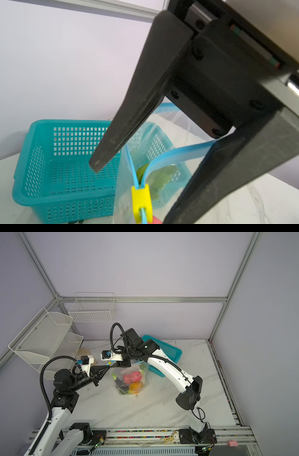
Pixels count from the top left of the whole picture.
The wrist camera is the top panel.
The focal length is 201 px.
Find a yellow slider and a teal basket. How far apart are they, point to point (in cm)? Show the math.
Yellow slider: at (141, 201), depth ≈ 9.4 cm
Teal basket: at (59, 174), depth ≈ 52.1 cm
Difference across the image ≈ 24.1 cm
Depth difference = 52.1 − 9.4 = 42.7 cm
Distance = √(difference across the image² + depth difference²) = √(24.1² + 42.7²) = 49.0 cm
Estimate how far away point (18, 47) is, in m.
0.479
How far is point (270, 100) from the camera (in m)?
0.095
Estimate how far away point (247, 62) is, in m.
0.096
